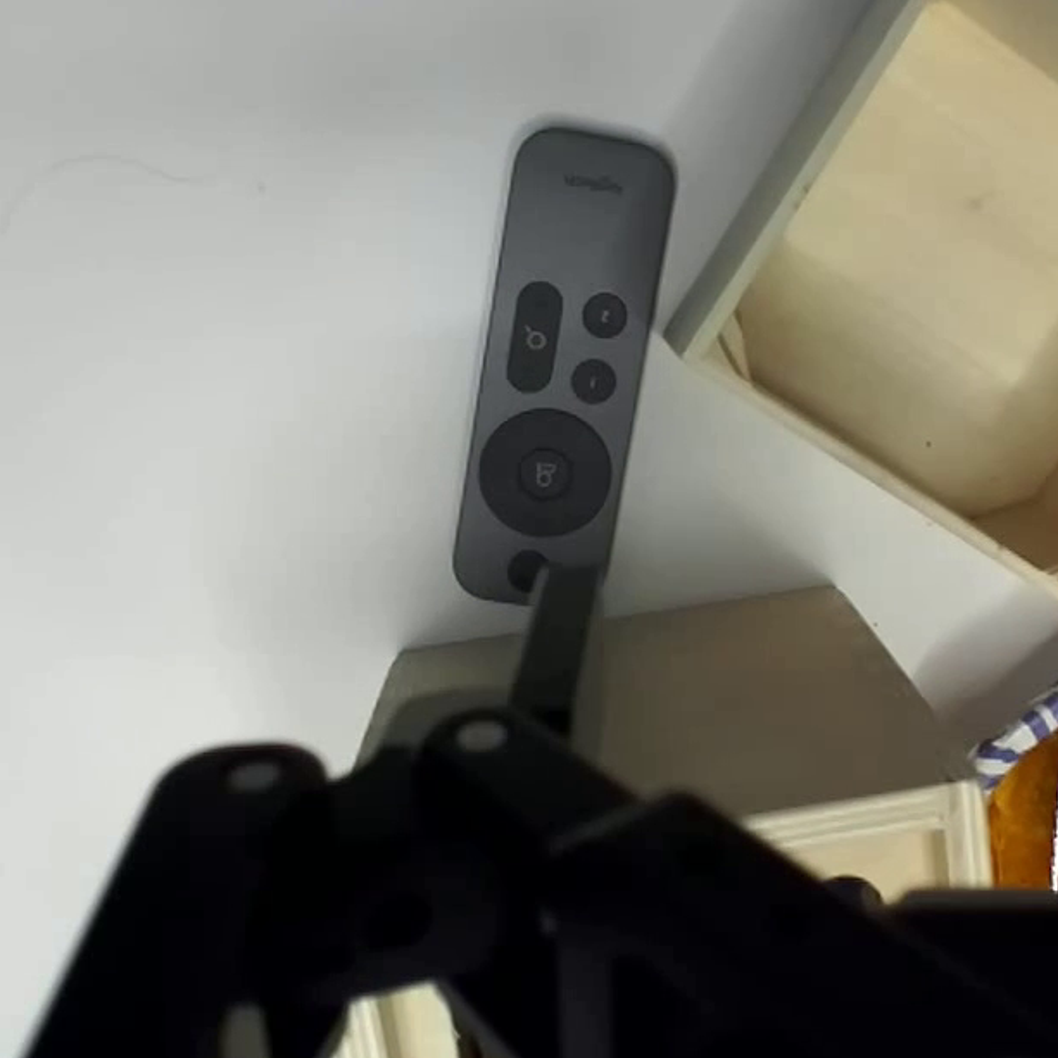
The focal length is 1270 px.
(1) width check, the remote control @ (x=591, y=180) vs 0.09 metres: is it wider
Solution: no
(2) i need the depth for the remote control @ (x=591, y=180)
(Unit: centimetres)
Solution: 36.1 centimetres
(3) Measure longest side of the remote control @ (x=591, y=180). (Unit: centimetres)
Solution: 13.9 centimetres
